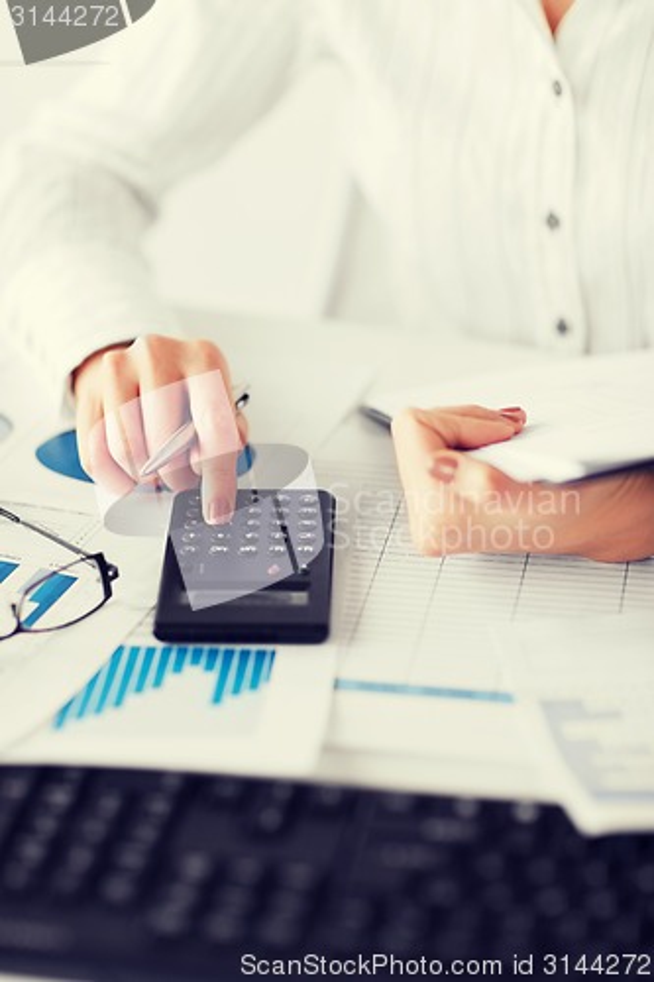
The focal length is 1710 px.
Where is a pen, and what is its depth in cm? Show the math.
Position in the image: (183, 438)
Edges: (140, 474), (246, 389)
Span in pixels = sqrt((246 - 140)^2 + (474 - 389)^2) = 136 px
True span: about 8.6 cm
Depth = focal length * true span / span in pixels = 1710 * 8.6 / 136 = 108.1 cm
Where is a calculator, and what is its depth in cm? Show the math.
Position in the image: (250, 570)
Edges: (158, 601), (332, 541)
Span in pixels = sqrt((332 - 158)^2 + (601 - 541)^2) = 184 px
True span: about 10.9 cm
Depth = focal length * true span / span in pixels = 1710 * 10.9 / 184 = 101.3 cm
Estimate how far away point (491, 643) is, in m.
0.974
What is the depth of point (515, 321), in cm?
146.6
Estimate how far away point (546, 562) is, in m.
1.047
